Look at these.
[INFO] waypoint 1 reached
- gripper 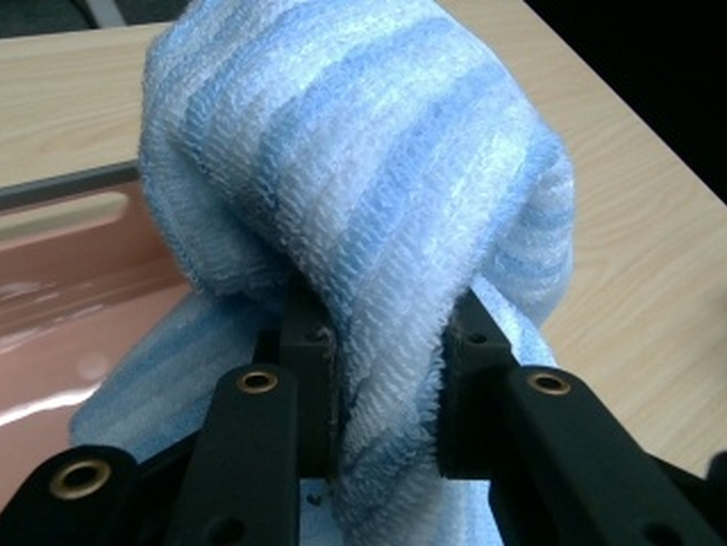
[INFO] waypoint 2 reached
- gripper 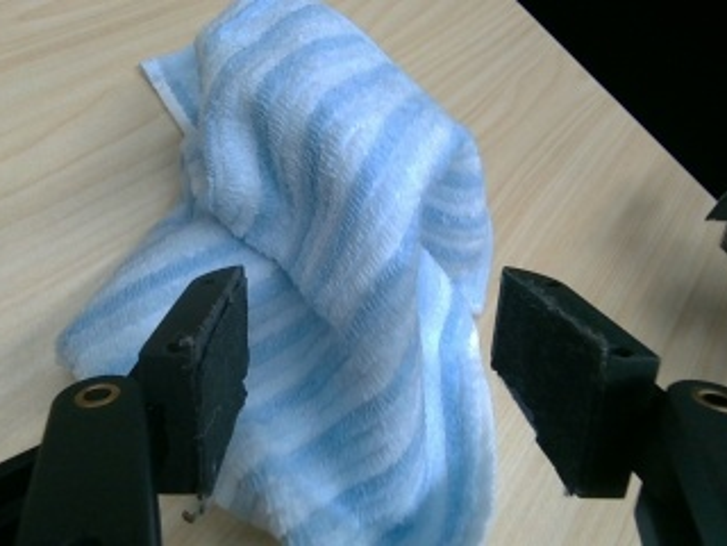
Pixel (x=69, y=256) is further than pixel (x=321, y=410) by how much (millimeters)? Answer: 22
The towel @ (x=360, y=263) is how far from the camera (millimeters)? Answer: 138
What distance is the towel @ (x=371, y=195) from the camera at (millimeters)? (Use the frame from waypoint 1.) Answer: 84
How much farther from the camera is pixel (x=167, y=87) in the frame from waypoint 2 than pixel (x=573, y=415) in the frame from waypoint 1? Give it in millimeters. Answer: 151
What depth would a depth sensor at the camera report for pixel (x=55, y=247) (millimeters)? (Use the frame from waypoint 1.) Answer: 248
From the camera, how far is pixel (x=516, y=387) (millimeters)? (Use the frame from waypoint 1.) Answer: 73
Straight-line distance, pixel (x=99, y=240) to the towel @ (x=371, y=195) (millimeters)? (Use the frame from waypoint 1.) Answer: 231
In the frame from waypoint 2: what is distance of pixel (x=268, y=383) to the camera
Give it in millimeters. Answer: 149
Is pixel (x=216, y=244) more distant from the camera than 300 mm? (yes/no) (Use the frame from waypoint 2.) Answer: no
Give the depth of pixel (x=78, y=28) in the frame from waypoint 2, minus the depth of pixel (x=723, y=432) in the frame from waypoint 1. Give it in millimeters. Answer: -179
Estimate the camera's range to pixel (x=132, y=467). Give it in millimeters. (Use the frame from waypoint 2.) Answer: 53
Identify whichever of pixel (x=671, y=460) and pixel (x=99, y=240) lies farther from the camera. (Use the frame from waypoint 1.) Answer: pixel (x=671, y=460)
